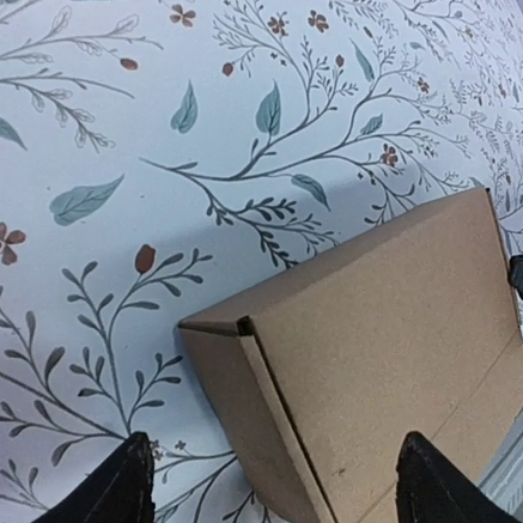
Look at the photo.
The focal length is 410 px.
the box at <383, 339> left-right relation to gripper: Right
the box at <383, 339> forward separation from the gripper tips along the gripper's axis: 5cm
